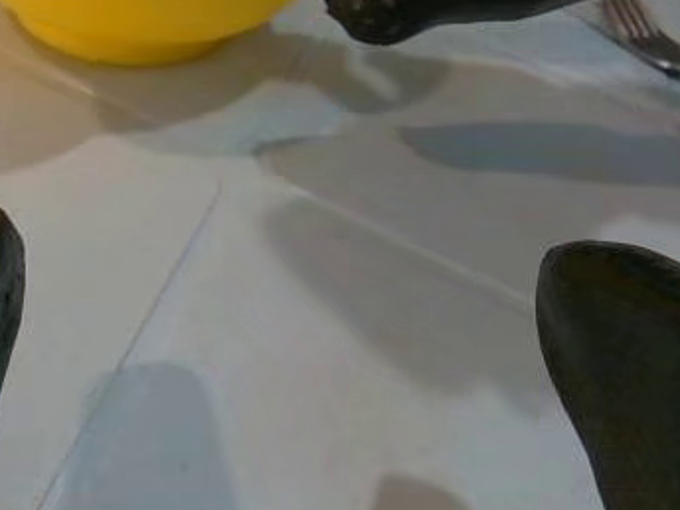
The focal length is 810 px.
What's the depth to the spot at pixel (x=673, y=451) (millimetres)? 80 millimetres.
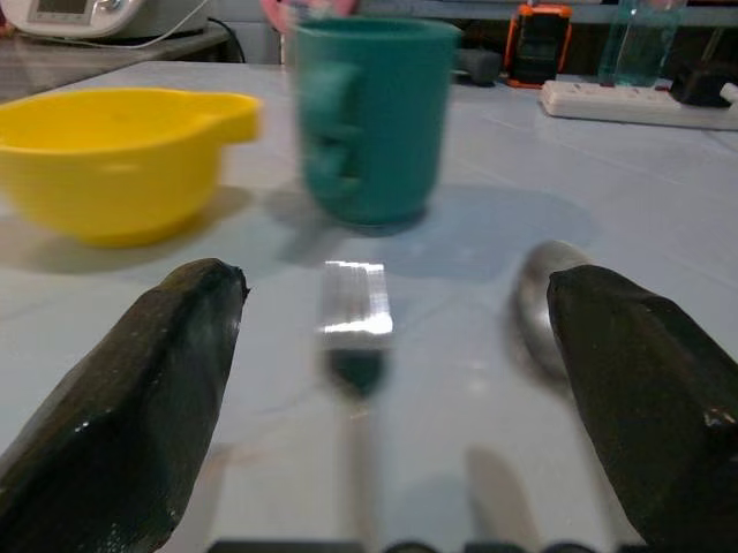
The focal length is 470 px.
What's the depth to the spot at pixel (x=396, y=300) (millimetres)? 190 millimetres.
